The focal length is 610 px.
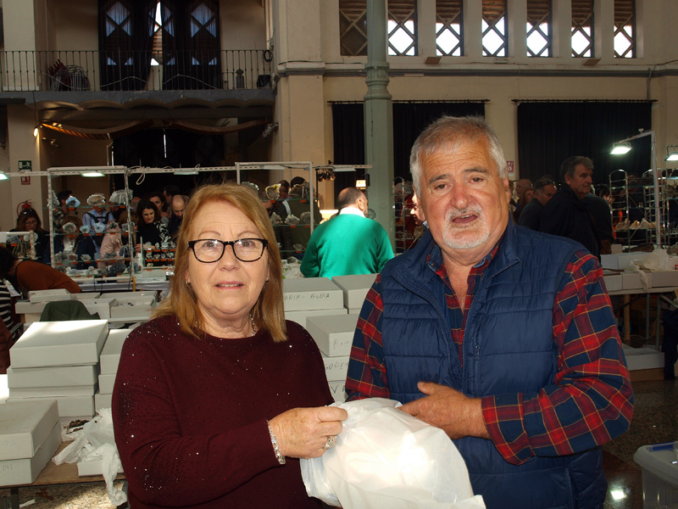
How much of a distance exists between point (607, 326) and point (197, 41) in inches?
621

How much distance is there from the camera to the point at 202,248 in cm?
153

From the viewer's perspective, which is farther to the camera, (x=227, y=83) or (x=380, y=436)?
(x=227, y=83)

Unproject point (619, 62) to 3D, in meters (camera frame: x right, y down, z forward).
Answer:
(6.07, -4.15, 13.16)

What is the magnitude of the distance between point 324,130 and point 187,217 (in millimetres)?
11130

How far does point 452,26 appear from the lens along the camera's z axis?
12945mm

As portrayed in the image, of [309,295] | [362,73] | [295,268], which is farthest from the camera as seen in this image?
[362,73]

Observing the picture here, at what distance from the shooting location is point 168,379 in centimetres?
141

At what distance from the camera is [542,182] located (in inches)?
285

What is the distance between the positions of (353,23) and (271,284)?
468 inches

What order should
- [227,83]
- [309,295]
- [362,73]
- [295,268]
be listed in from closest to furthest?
1. [309,295]
2. [295,268]
3. [362,73]
4. [227,83]

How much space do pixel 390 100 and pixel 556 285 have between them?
396 centimetres

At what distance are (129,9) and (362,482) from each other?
1651cm

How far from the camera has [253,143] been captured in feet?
54.5

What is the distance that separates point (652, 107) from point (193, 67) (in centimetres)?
1089

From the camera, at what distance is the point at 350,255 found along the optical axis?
4.14 m

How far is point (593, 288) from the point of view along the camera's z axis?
4.60 feet

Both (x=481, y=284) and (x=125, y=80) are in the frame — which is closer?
(x=481, y=284)

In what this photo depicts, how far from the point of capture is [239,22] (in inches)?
619

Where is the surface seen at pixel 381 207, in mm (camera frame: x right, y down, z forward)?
(360, -396, 5129)

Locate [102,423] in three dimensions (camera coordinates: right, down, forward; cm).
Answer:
(-88, 63, 225)

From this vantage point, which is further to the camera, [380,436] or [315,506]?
[315,506]

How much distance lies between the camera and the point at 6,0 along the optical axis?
12.9 metres
